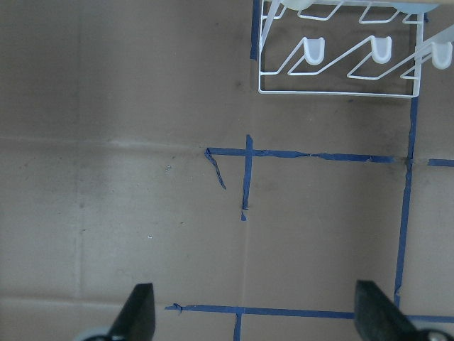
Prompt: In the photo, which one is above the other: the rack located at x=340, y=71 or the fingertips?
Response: the rack located at x=340, y=71

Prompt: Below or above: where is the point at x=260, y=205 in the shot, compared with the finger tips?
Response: above

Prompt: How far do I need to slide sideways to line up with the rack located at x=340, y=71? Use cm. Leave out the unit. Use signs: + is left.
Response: -14.9

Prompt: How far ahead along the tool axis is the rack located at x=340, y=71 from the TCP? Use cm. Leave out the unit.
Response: 33.7

